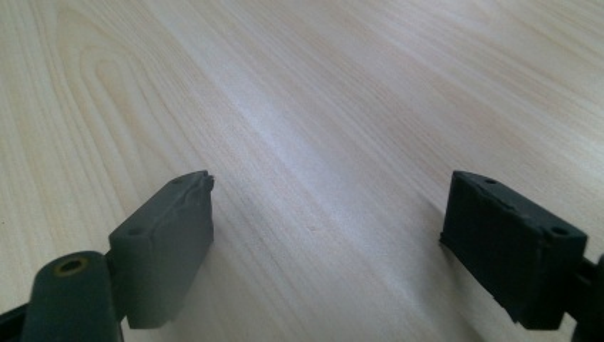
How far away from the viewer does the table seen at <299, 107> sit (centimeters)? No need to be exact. 13
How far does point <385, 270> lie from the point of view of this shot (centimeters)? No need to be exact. 10
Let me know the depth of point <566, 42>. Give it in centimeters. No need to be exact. 15
